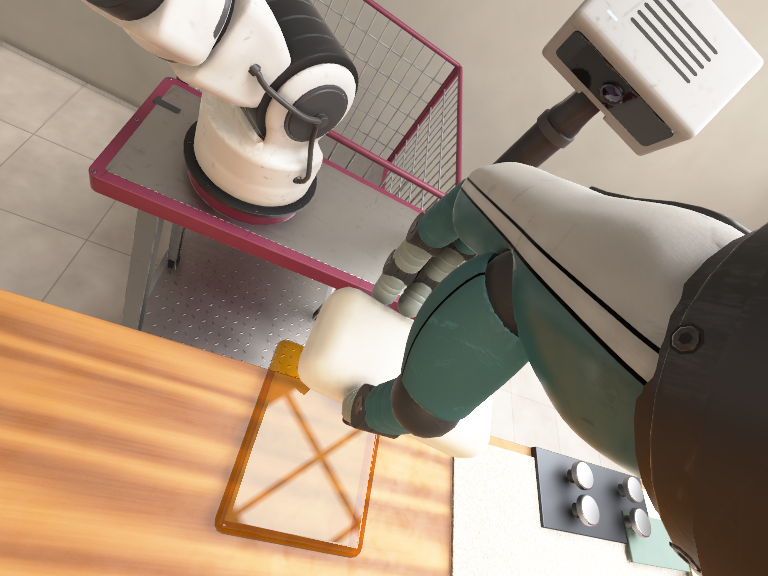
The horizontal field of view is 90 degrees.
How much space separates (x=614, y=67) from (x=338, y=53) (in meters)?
0.248

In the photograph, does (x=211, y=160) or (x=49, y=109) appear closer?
(x=211, y=160)

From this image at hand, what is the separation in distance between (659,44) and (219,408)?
621 millimetres

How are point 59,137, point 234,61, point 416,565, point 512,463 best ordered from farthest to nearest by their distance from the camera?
point 59,137 > point 512,463 > point 416,565 > point 234,61

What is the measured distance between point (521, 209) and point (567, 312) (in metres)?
0.035

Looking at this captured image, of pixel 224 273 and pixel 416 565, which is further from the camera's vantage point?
pixel 224 273

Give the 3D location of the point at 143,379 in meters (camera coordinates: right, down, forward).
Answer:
(-0.312, 0.119, 0.495)

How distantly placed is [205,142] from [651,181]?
1.663 metres

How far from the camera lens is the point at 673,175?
4.810ft

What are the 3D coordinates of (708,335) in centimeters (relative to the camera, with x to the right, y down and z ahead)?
(3.8, 0.6, 4.5)

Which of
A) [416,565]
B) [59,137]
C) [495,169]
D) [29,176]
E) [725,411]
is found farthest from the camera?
[59,137]

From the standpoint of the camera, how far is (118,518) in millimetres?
425

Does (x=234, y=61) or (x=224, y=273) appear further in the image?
(x=224, y=273)

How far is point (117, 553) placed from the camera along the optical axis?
41.2 centimetres

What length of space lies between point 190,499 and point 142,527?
0.052 m

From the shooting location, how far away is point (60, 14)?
1.245 metres

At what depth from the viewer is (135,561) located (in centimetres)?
41.7

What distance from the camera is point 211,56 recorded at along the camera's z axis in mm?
295

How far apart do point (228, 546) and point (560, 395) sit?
0.538 m

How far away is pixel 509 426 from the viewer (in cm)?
174.5

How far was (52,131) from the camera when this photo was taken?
4.242 ft

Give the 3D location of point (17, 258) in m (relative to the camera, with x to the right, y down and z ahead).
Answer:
(-1.043, -0.084, 1.087)

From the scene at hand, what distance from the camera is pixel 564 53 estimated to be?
0.355 metres
